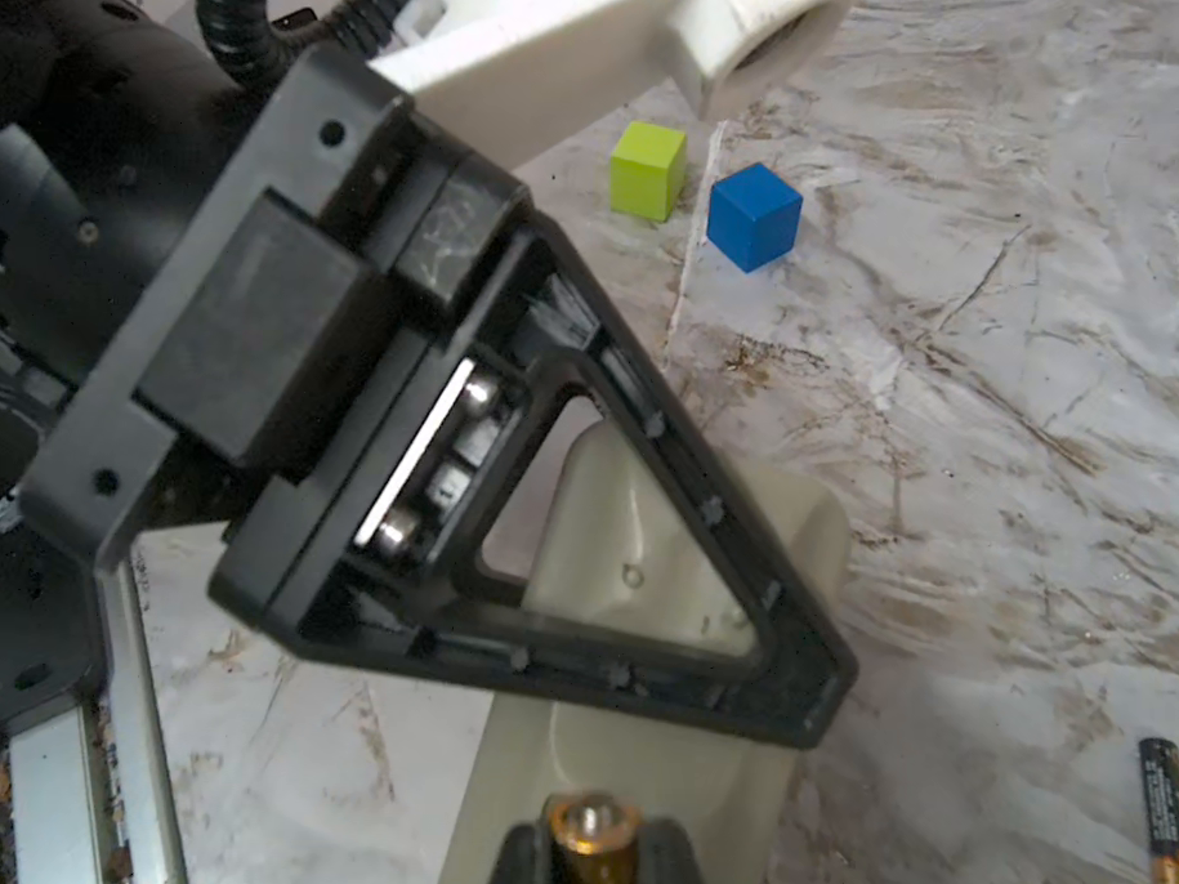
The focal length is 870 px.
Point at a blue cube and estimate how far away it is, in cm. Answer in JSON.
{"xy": [754, 217], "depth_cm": 38.5}
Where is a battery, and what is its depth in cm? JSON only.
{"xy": [590, 822], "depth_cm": 9.0}
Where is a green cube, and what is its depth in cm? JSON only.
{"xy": [648, 173], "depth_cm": 41.4}
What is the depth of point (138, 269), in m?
0.123
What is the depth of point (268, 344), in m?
0.100
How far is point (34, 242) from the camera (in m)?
0.125
